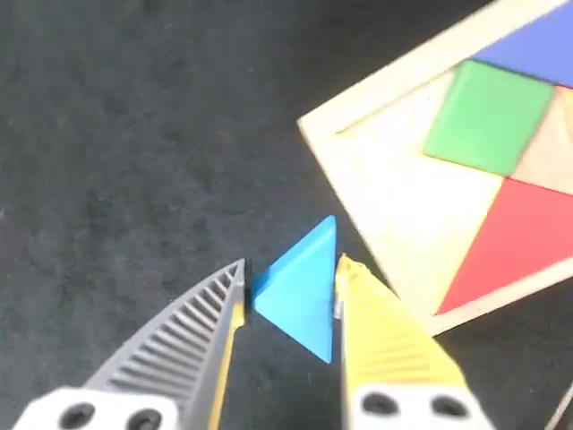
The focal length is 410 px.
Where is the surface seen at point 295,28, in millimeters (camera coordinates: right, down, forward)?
(6, -64, 144)

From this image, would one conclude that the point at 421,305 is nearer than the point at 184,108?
No

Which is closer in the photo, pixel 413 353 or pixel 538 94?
pixel 413 353

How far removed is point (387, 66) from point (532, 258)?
105mm

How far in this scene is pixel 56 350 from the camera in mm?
205

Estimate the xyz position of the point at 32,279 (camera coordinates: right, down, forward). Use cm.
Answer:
(-11.3, 3.2, 18.9)

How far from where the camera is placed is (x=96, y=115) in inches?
6.21

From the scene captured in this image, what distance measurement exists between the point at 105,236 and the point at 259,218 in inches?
2.68

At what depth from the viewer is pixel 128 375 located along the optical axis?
8.2 cm

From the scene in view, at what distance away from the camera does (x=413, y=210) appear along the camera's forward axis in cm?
17.0

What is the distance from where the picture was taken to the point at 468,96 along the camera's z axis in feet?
0.487

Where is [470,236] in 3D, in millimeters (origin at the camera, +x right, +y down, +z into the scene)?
(82, 11, 174)

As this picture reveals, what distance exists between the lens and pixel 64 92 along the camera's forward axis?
0.507 feet

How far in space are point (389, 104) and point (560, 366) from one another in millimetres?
165

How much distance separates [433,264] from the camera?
179mm

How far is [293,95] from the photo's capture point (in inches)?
6.05

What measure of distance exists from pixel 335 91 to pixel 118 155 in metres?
0.089

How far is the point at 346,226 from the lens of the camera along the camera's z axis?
17.6 centimetres

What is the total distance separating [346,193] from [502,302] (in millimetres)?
90

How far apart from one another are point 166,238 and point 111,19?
88 mm

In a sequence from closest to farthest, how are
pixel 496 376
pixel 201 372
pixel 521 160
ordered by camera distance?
1. pixel 201 372
2. pixel 521 160
3. pixel 496 376

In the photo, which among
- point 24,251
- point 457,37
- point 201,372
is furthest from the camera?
point 24,251
